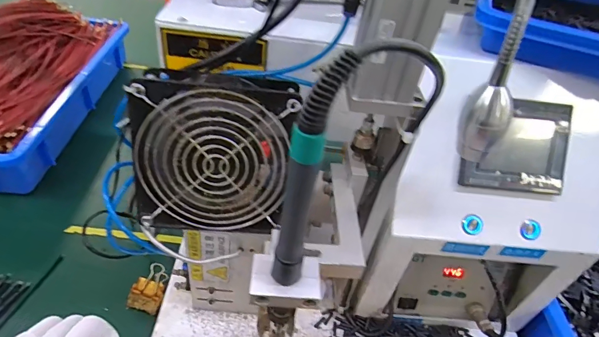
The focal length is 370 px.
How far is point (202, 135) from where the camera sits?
26.7 centimetres

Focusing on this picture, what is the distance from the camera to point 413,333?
1.305 ft

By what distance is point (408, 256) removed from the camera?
1.086ft

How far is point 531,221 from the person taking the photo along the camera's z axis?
31.6 centimetres

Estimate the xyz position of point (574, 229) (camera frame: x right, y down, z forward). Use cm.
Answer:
(23.6, 5.2, 31.9)

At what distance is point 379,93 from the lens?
0.773 feet

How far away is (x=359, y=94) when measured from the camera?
233 mm

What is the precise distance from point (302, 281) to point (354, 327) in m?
0.220

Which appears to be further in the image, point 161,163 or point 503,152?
point 503,152

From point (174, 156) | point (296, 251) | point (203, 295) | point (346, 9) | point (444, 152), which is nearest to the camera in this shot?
point (296, 251)

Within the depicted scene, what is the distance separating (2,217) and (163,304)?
317 mm

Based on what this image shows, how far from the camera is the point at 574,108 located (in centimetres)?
30.7

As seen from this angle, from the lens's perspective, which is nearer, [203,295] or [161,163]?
[161,163]

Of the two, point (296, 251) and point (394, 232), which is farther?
point (394, 232)

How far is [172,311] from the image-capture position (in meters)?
0.397

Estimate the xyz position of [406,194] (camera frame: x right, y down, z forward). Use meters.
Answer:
(0.090, 0.022, 0.312)

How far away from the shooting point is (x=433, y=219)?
31.5 cm

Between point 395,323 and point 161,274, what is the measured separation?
0.886ft

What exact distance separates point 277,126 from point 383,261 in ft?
0.546

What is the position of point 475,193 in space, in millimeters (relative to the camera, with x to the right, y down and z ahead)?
(146, 21, 309)

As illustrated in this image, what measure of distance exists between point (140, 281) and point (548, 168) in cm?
42.4

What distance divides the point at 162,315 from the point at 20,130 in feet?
1.089

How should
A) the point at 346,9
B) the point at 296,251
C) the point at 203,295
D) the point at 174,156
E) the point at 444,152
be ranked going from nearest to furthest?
the point at 296,251
the point at 346,9
the point at 174,156
the point at 444,152
the point at 203,295
